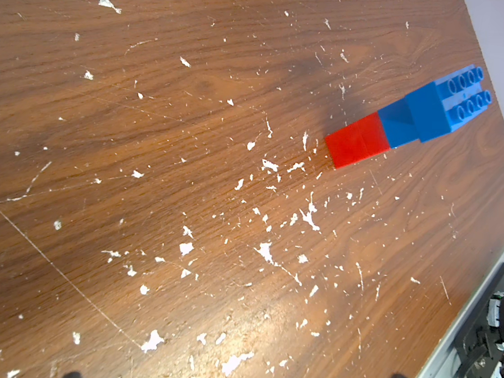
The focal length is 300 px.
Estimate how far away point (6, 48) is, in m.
0.17
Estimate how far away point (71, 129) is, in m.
0.19
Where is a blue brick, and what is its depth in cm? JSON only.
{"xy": [397, 118], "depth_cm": 24.1}
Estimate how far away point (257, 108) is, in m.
0.26
